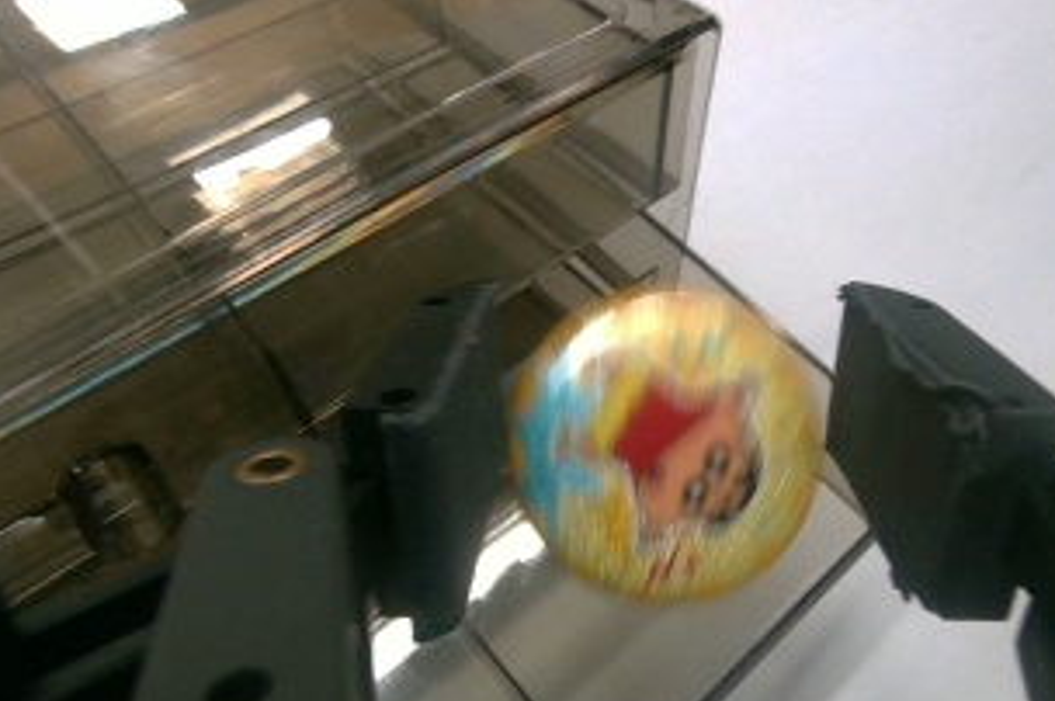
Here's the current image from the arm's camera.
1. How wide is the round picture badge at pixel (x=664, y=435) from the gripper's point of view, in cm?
3.9 centimeters
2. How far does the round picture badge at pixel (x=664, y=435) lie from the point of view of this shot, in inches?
The depth is 3.7 inches.
